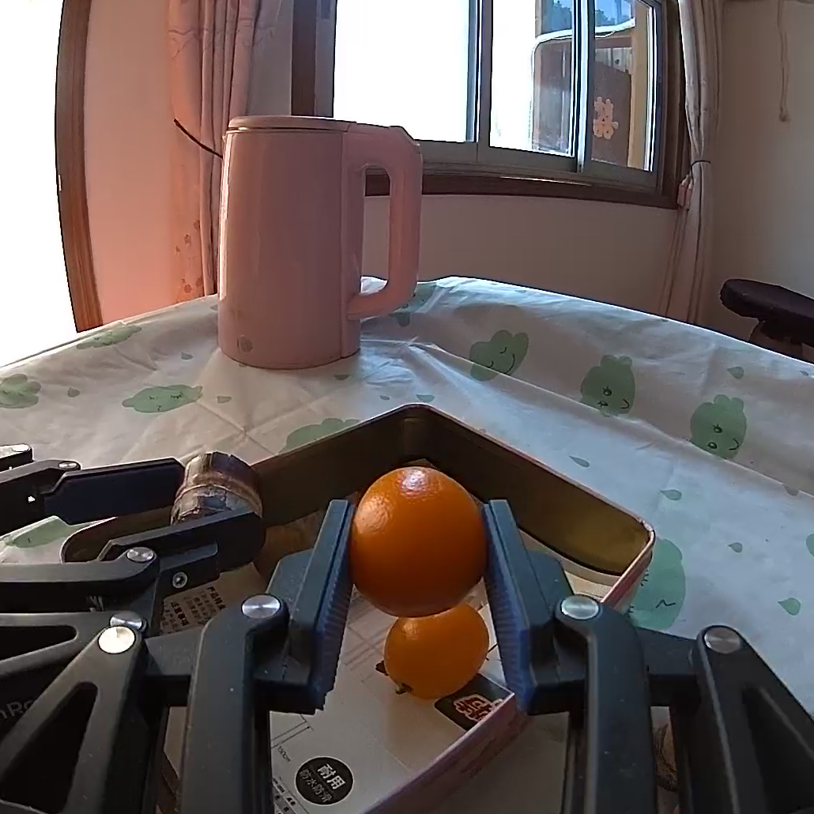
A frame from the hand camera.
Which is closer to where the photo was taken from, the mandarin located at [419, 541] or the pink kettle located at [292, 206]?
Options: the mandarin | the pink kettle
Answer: the mandarin
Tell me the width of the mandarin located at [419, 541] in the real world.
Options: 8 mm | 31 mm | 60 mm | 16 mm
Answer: 31 mm
